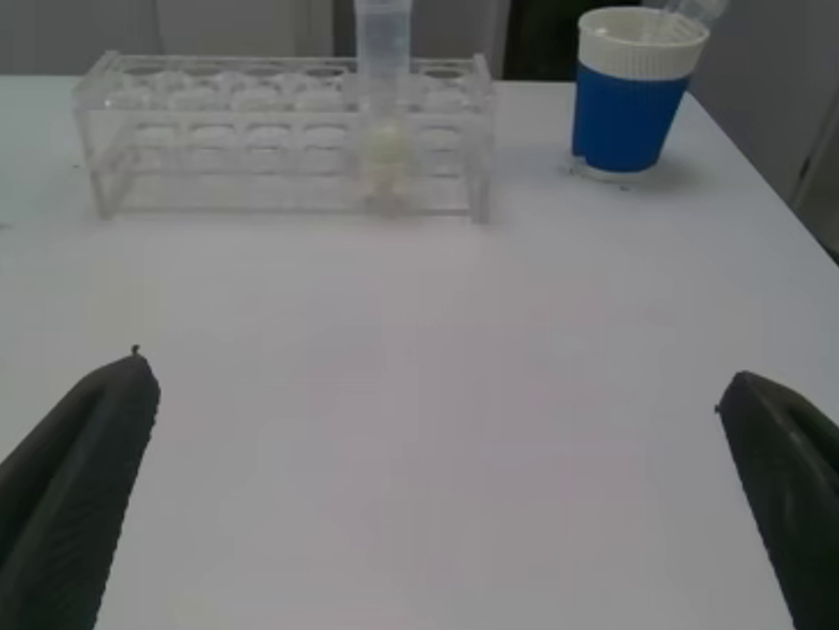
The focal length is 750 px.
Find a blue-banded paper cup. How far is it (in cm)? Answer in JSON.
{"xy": [640, 54], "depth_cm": 43.7}
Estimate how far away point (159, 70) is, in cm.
46.0
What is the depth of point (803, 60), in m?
1.39
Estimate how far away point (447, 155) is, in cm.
46.4
